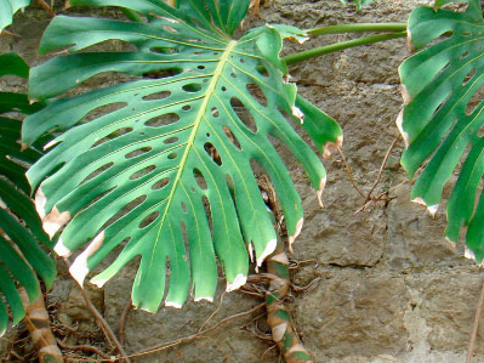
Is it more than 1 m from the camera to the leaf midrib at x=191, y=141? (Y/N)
Y
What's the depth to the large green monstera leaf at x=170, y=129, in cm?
213.9 cm
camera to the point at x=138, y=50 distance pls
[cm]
221.3 cm
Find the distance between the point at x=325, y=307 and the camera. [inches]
108.1 in
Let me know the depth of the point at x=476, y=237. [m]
2.137 m
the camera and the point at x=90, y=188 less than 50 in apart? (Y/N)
N
